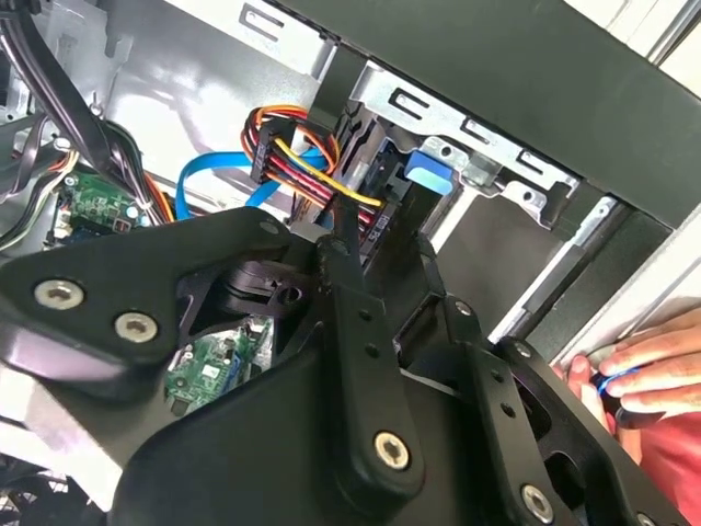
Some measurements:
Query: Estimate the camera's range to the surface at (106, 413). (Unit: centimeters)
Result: About 6.5 cm
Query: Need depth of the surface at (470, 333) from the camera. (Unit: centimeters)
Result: About 11.7 cm
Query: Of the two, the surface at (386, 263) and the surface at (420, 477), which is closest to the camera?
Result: The surface at (420, 477)
